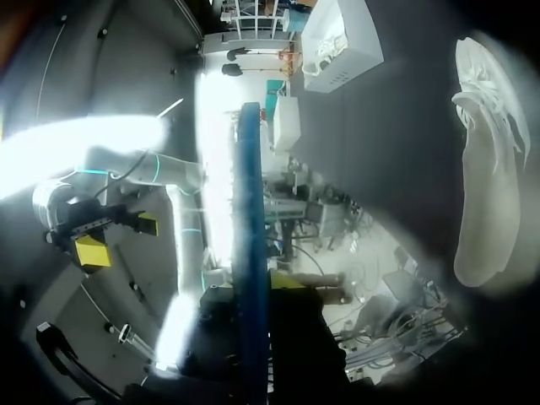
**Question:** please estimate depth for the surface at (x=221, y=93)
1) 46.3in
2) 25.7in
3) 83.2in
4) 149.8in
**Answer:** 4

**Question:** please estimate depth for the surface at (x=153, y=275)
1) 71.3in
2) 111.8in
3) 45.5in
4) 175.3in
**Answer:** 2

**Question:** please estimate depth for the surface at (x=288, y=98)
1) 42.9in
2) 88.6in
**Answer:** 1

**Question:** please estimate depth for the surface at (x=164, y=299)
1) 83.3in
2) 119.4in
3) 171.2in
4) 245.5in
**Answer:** 2

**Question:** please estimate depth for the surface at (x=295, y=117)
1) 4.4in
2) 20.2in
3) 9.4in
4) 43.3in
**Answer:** 4

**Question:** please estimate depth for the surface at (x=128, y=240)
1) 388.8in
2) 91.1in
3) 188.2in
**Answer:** 2

